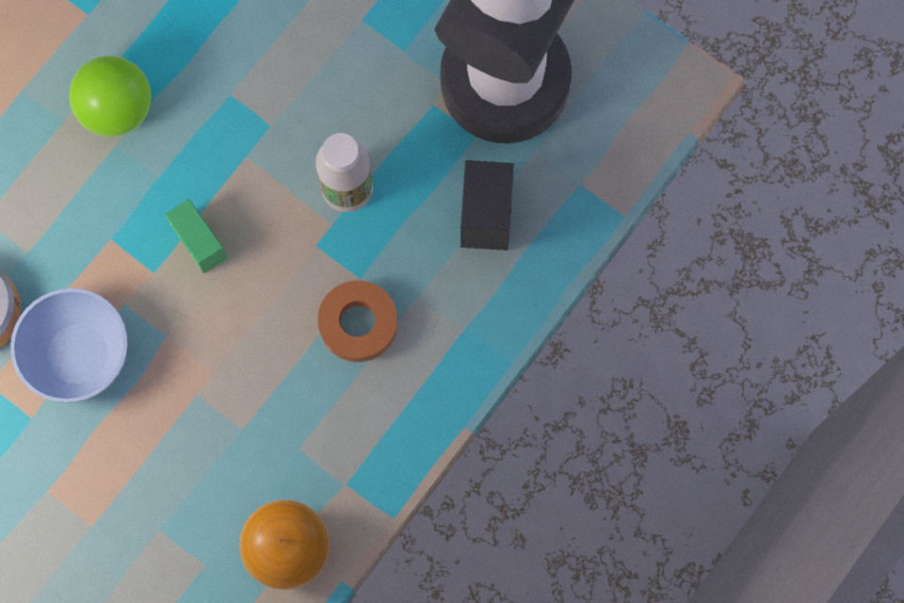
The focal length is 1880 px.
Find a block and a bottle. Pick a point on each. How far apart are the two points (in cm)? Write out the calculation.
Block: pixel (487, 204), depth ≈ 160.4 cm
Bottle: pixel (344, 172), depth ≈ 158.5 cm
Gap across the image ≈ 12.4 cm
Depth gap = 160.4 − 158.5 = 1.9 cm
Straight-line distance = √(gap across the image² + depth gap²) = √(12.4² + 1.9²) = 12.5 cm
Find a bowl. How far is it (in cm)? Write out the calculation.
Position in the image: (69, 346)
Opposite edges: (28, 387), (110, 304)
Size in the image = √((110 − 28)² + (387 − 304)²) = 117 px
Physical size ≈ 9.9 cm
Distance = focal length × physical size ÷ size in the image = 1880 × 9.9 ÷ 117 = 159.1 cm
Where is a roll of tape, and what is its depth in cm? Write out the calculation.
Position in the image: (347, 301)
Opposite edges: (357, 281), (357, 361)
Size in the image = 361 − 281 = 80 px
Physical size ≈ 7.1 cm
Distance = focal length × physical size ÷ size in the image = 1880 × 7.1 ÷ 80 = 166.8 cm
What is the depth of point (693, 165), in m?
2.673
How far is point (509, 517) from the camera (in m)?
2.556
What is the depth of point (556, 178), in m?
1.677
